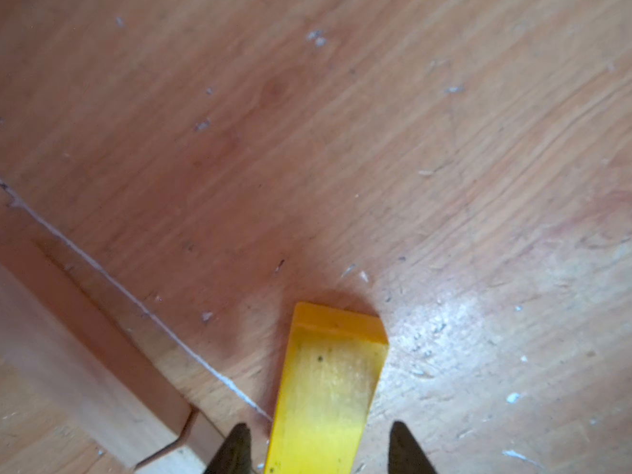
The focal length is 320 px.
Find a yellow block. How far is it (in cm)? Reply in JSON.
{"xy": [327, 397], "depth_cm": 10.0}
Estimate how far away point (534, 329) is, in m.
0.107
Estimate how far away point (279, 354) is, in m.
0.112
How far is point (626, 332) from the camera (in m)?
0.106
